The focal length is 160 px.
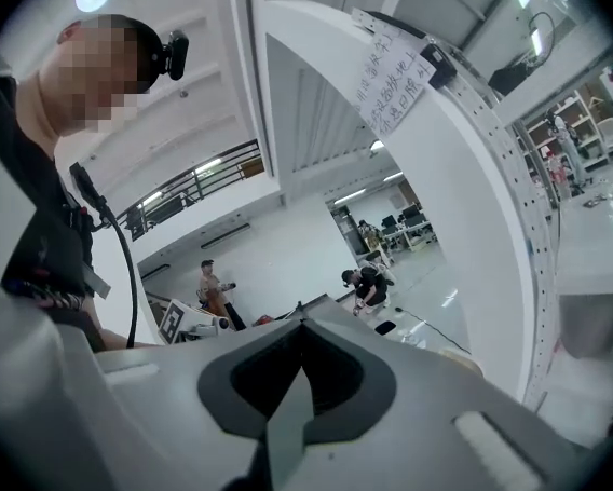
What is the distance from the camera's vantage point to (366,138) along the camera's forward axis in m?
2.76

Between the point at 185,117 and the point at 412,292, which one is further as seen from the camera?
the point at 185,117

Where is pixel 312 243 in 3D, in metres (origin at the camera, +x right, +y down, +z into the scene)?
(0.142, -0.052, 3.867)

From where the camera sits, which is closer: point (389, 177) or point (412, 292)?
point (412, 292)

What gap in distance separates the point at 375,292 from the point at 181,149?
6.17 meters

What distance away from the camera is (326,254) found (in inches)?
152.86

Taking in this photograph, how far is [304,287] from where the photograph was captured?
3725 mm

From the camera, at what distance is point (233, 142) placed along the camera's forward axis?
3.92 meters

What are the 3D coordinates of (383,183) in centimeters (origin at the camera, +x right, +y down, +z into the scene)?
(265.4, -210.6, 508.1)

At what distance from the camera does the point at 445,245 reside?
1.312ft

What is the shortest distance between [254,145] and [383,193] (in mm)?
4297

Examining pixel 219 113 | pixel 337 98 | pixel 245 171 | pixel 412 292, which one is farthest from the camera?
pixel 219 113

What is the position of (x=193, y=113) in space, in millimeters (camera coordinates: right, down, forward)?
(-3030, -3520, 3090)

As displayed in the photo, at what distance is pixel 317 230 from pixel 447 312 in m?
3.03

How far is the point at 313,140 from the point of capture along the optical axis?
7.384ft

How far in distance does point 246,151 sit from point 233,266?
2.55m

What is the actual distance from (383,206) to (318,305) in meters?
3.84

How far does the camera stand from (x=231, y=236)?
11.455 feet

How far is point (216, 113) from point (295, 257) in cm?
462.2

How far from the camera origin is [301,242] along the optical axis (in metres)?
3.83

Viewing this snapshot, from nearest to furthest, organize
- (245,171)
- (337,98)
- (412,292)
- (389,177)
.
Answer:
(337,98) < (412,292) < (245,171) < (389,177)

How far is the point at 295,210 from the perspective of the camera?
3912 mm

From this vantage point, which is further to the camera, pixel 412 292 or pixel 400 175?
pixel 400 175
